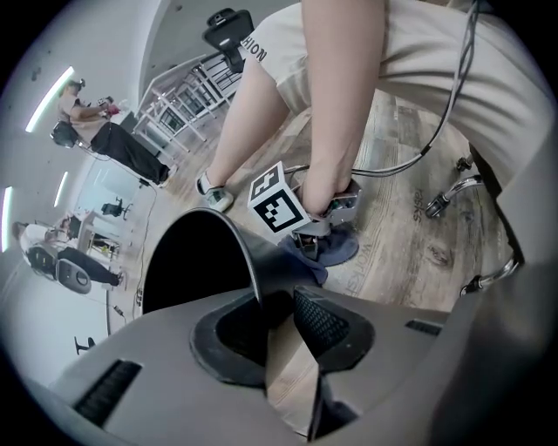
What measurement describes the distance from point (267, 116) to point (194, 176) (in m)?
0.84

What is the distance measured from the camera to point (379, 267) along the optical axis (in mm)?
234

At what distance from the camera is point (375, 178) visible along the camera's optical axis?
1.012ft

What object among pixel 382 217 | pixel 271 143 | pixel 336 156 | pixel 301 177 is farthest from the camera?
pixel 271 143

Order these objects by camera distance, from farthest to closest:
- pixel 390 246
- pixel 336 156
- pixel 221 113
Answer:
pixel 221 113 → pixel 390 246 → pixel 336 156

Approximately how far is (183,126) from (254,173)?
389.0 centimetres

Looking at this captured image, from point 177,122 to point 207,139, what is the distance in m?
3.03

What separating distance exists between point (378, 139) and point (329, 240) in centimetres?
40.6

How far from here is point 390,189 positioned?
28.1 centimetres

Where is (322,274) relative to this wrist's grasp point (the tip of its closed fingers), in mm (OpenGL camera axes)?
(81, -58, -152)

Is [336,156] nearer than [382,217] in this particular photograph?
Yes

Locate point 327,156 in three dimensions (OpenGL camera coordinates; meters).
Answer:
(0.059, 0.083, -0.149)

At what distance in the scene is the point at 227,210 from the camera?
19.85 inches

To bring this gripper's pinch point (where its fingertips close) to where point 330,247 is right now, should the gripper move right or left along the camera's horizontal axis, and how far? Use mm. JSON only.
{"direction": "right", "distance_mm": 104}

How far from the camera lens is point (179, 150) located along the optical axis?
5.473 feet

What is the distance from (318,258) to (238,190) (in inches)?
16.40

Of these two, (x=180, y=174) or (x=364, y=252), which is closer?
(x=364, y=252)

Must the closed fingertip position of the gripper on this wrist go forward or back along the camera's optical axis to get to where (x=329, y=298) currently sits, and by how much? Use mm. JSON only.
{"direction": "back", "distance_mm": 33}

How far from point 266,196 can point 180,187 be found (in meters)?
1.11

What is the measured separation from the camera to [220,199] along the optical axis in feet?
1.52

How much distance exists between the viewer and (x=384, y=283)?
8.57 inches

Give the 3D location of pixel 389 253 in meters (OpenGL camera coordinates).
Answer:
(0.237, -0.068, -0.235)

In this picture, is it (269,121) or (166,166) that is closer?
(269,121)

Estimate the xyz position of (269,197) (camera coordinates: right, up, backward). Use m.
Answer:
(-0.013, 0.032, -0.165)

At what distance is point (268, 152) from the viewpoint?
1.831 feet

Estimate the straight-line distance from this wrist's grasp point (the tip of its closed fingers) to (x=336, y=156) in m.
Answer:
0.15

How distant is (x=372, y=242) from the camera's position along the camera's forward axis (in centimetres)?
25.9
